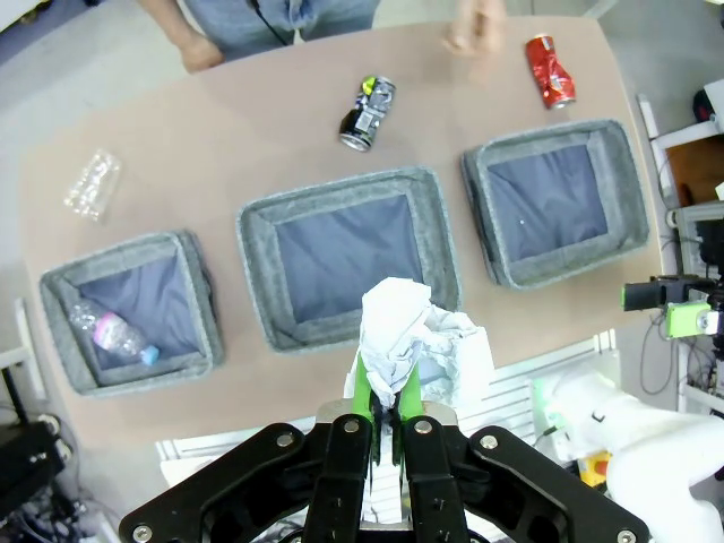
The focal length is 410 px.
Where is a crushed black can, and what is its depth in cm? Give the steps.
Location: (360, 123)
Edge pixels: (355, 106), (382, 119)
Span in the image = √((382 − 355)² + (119 − 106)²) = 30 px
Actual span ≈ 4.4 cm
Depth = focal length × actual span / span in the image = 410 × 4.4 / 30 = 60.1 cm
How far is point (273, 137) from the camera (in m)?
0.61
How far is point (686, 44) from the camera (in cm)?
149.8
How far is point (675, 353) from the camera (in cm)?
161.1
